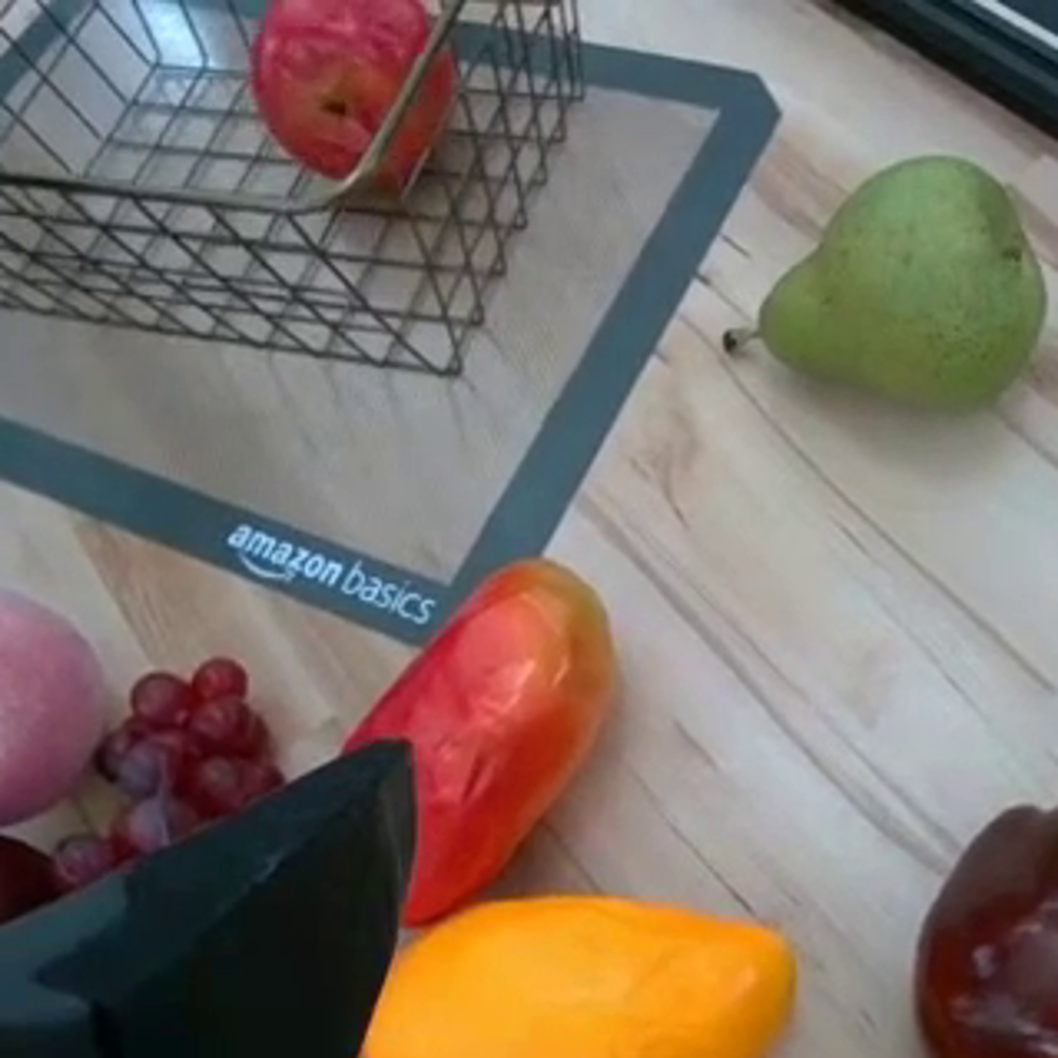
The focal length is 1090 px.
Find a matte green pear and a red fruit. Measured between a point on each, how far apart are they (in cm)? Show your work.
Matte green pear: at (903, 313), depth: about 34.1 cm
Red fruit: at (157, 691), depth: about 34.6 cm
Difference in the image plane: about 26.6 cm
Depth difference = 34.6 - 34.1 = 0.5 cm
Straight-line distance = sqrt(difference in the image plane^2 + depth difference^2) = sqrt(26.6^2 + 0.5^2) = 26.6 cm
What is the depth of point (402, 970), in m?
0.29
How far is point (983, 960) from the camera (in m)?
0.25
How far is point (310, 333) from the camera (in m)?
0.45
